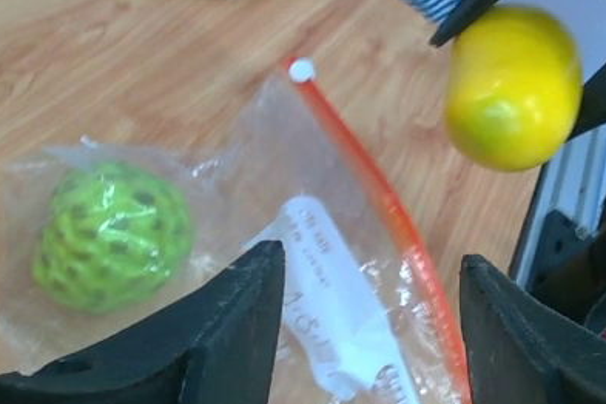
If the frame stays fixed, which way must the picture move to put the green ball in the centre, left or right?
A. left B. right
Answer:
B.
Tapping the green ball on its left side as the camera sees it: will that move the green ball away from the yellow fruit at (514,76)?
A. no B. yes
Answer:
A.
